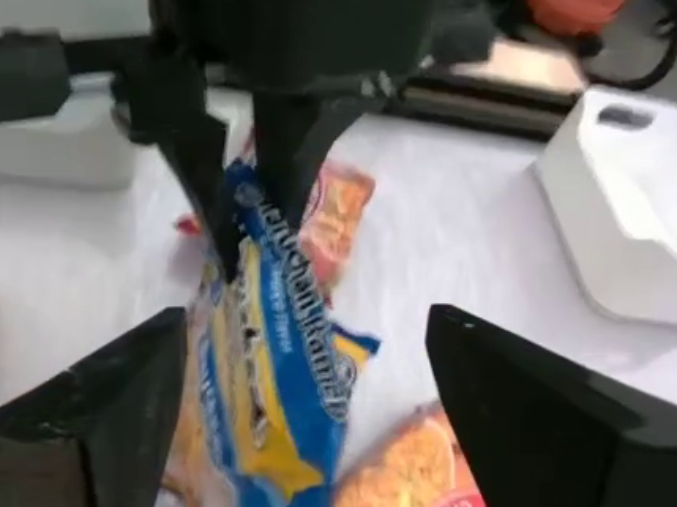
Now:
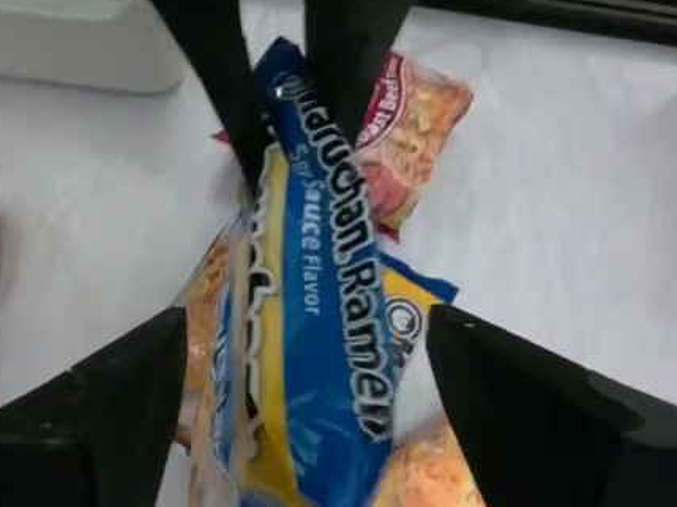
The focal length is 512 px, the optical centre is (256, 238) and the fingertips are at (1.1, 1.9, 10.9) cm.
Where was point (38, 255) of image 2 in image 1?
[20, 338]
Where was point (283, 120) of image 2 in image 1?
[247, 219]
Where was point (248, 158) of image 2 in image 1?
[224, 248]
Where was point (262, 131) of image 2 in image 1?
[234, 228]
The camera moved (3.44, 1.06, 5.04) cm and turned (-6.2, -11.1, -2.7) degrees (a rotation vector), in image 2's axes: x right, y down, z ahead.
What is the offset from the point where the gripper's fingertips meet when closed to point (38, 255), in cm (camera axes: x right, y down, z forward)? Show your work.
Same point in image 1: (20, 338)
Lens distortion: small
Without the rotation = (20, 338) rotated by (6.2, 11.1, 2.7) degrees = (131, 269)
Parallax in x = 131 − 38 = 93 px
Pixels from centre = 131 − 256 = -125 px
Depth = (focal length × move right − pixels from centre × move ahead) / parallax = (512 × 3.44 − (-125) × 5.04) / 93 = (1761.28 − (-630)) / 93 = 2391.28 / 93 = 25.7 cm
Right of the camera = (x − centre x) × depth / focal length = (38 − 256) × 25.7 / 512 = -10.9 cm
Down from the camera = (y − centre y) × depth / focal length = (255 − 238) × 25.7 / 512 = 0.9 cm
Offset = (right, down, depth) − fingertips = (-10.9, 0.9, 25.7) − (1.1, 1.9, 10.9) = (-12.0, -1.0, 14.8) cm
Between the fingers? no
